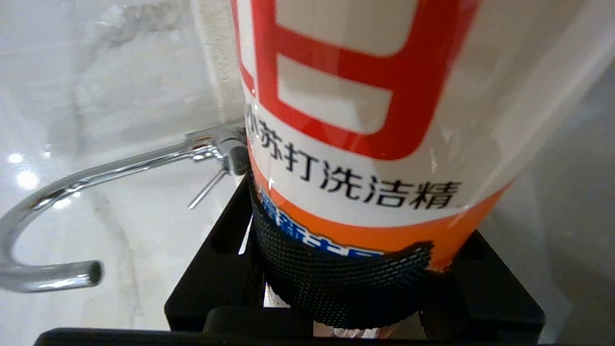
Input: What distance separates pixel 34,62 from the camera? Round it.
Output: Roughly 39 centimeters
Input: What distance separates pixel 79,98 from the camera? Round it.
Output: Roughly 42 centimeters
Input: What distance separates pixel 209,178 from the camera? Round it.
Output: Roughly 56 centimeters
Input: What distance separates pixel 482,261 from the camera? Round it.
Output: Roughly 9 centimeters
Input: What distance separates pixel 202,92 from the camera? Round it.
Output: Roughly 49 centimeters
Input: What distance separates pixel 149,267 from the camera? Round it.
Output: Roughly 58 centimeters
